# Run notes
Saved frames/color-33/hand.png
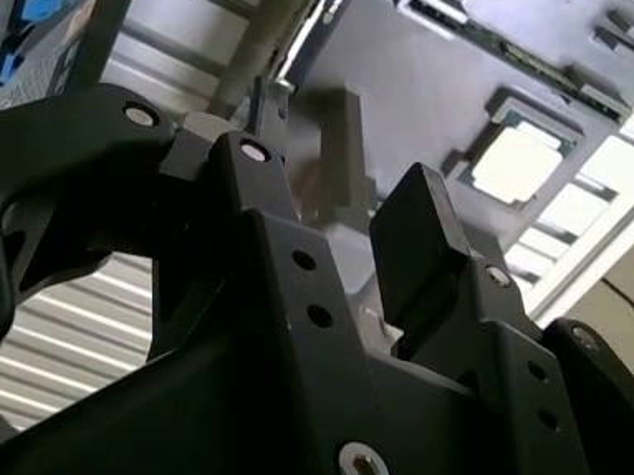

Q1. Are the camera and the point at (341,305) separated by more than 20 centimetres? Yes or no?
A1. no

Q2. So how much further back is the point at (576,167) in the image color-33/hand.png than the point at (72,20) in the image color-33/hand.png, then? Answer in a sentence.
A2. Taking the point at (72,20) in the image color-33/hand.png as the reference, the point at (576,167) in the image color-33/hand.png is farther away by 10.1 centimetres.

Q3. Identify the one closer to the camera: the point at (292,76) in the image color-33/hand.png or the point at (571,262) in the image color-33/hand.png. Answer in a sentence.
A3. Of the point at (292,76) in the image color-33/hand.png and the point at (571,262) in the image color-33/hand.png, nearest the camera position is the point at (292,76) in the image color-33/hand.png.

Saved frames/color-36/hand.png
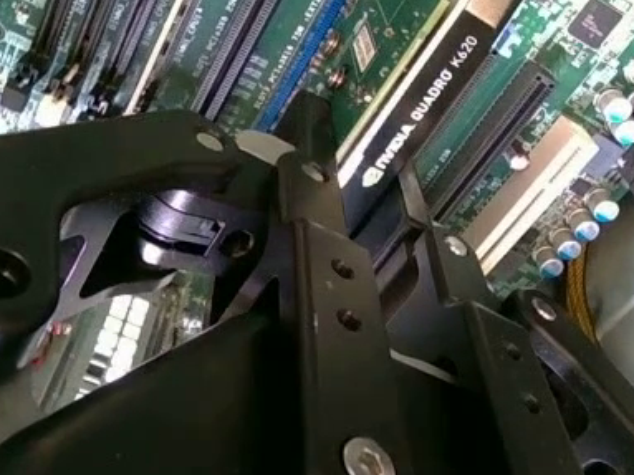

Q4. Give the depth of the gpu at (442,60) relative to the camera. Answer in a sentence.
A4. Relative to the camera, the gpu at (442,60) sits at a depth of 11.7 centimetres.

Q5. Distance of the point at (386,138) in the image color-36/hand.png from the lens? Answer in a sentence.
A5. The point at (386,138) in the image color-36/hand.png is at a depth of 12.8 centimetres.

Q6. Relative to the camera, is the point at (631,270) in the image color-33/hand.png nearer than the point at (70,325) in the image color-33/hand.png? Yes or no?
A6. no

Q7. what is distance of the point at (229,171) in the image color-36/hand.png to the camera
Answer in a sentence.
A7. Relative to the camera, the point at (229,171) in the image color-36/hand.png sits at a depth of 11.0 centimetres.

